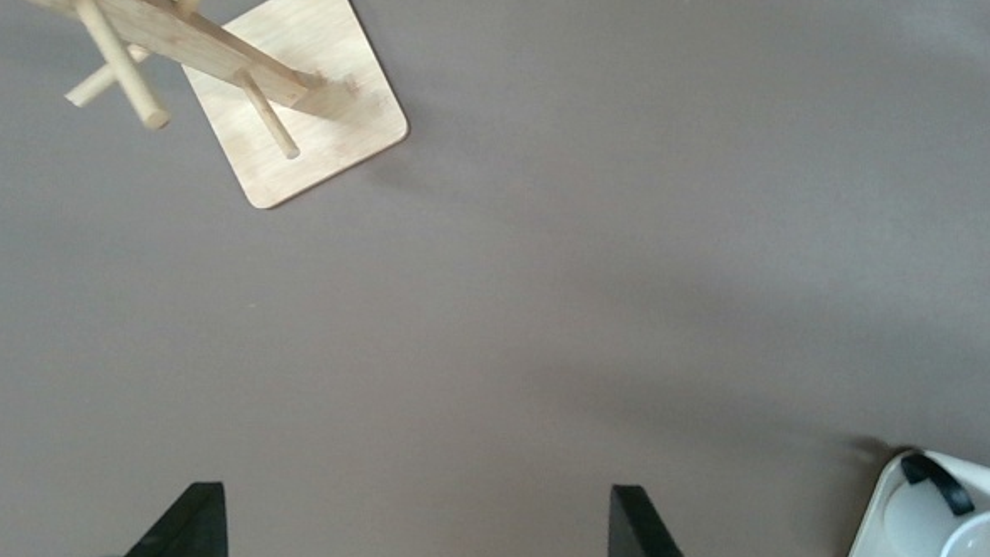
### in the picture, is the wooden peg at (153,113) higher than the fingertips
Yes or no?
Yes.

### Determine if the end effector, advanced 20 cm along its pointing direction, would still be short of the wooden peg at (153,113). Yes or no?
no

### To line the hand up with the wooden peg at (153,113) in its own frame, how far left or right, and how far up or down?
Move the gripper 0.112 m left and 0.118 m up.

